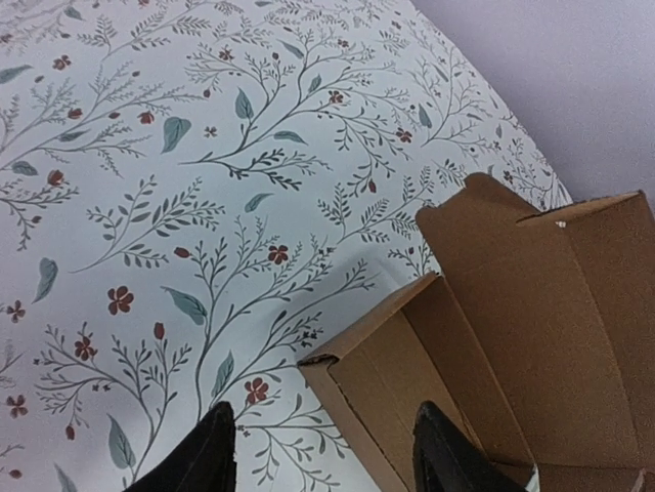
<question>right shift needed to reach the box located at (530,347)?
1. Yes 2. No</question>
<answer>1</answer>
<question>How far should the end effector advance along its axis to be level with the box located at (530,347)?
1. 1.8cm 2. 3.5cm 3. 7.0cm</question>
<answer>3</answer>
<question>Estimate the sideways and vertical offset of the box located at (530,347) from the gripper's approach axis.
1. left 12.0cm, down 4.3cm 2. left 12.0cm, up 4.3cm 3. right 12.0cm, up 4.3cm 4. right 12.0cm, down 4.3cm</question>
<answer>4</answer>
